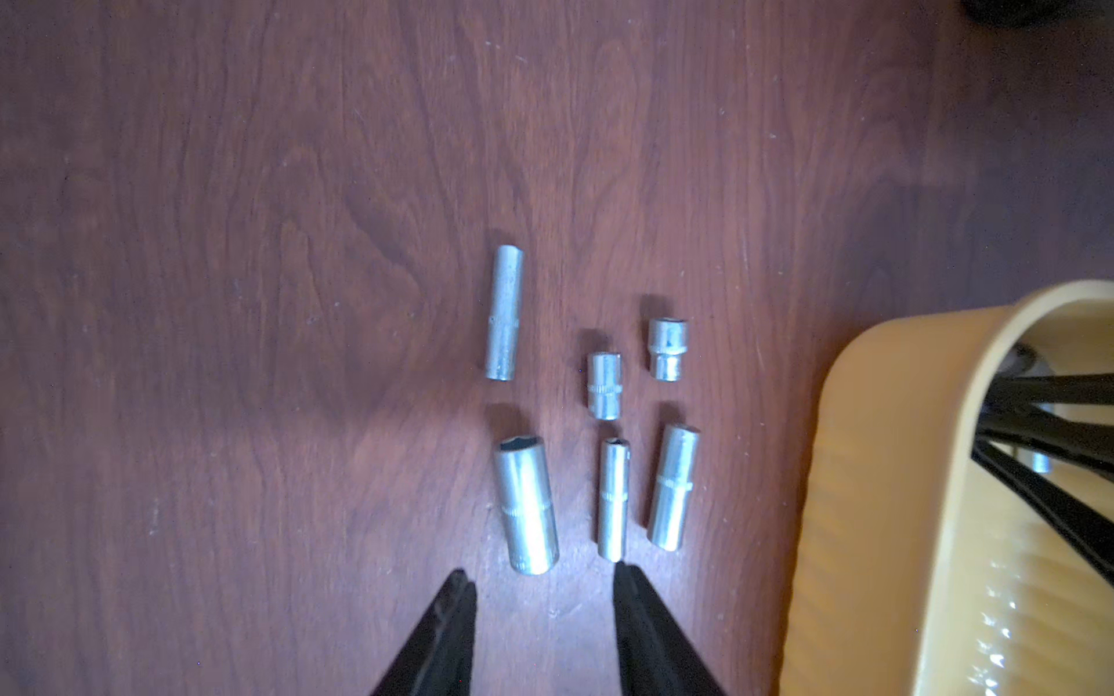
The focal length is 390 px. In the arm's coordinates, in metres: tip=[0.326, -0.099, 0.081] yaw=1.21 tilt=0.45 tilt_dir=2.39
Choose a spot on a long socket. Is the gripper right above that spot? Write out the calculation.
Long socket: pixel (508, 257)
Going straight down, the gripper lands at: (525, 491)
Offset right in the image: about -0.005 m
Offset up in the image: about 0.081 m
Image right, in the arm's axes = (cos(yaw), sin(yaw)) = (cos(1.21), sin(1.21)) = (0.353, 0.936)
Image up, in the arm's axes = (-sin(yaw), cos(yaw)) = (-0.936, 0.353)
Move = offset right * image right + offset up * image up = -0.005 * (0.353, 0.936) + 0.081 * (-0.936, 0.353) = (-0.078, 0.024) m
Goal = tip + move = (0.326, -0.099) + (-0.078, 0.024) = (0.248, -0.075) m
Distance to move = sqrt((-0.078)^2 + 0.024^2) = 0.082 m
Lined up (within 0.02 m)? 0.082 >= 0.02, so no
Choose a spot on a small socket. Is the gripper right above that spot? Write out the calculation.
Small socket: pixel (667, 344)
Going straight down, the gripper lands at: (525, 491)
Offset right in the image: about 0.058 m
Offset up in the image: about 0.051 m
Image right, in the arm's axes = (cos(yaw), sin(yaw)) = (cos(1.21), sin(1.21)) = (0.353, 0.936)
Image up, in the arm's axes = (-sin(yaw), cos(yaw)) = (-0.936, 0.353)
Move = offset right * image right + offset up * image up = 0.058 * (0.353, 0.936) + 0.051 * (-0.936, 0.353) = (-0.027, 0.072) m
Goal = tip + move = (0.326, -0.099) + (-0.027, 0.072) = (0.299, -0.027) m
Distance to move = sqrt((-0.027)^2 + 0.072^2) = 0.077 m
Lined up (within 0.02 m)? 0.077 >= 0.02, so no
